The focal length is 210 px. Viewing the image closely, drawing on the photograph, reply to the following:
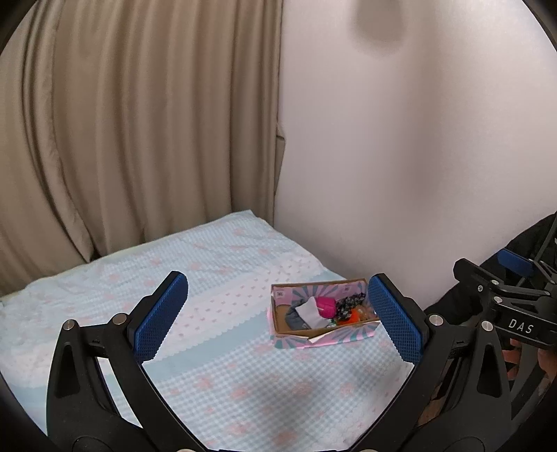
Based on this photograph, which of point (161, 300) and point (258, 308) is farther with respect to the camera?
point (258, 308)

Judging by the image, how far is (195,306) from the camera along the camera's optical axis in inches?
25.77

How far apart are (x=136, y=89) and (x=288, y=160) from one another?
2.603 feet

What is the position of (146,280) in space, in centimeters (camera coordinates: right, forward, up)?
(-51.7, 69.6, -24.4)

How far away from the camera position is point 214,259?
0.849 meters

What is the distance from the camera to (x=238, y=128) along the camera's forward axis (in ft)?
3.245

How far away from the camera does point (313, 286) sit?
0.628m

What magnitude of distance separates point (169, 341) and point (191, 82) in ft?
3.219

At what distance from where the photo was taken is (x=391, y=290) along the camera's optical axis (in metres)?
0.090

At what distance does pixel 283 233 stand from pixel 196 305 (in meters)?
0.663

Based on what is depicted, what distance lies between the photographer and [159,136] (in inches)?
30.78

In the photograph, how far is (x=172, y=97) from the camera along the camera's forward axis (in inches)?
28.52

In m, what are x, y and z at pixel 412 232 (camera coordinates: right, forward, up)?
(0.462, 0.636, -0.050)

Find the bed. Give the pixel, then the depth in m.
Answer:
(216, 375), 0.454 m

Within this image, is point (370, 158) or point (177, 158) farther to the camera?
point (177, 158)

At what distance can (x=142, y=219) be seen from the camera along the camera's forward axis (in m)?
0.891

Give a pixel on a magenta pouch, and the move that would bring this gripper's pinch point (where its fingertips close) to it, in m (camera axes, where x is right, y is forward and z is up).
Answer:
(326, 306), offset (0.143, 0.460, -0.231)

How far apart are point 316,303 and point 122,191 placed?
90.6 cm

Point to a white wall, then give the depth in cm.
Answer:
(417, 156), 56.2 cm

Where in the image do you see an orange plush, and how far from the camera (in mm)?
[353, 316], 586 mm

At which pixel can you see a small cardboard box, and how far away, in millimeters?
(296, 331), 498 millimeters

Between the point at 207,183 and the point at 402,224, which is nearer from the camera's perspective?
the point at 402,224
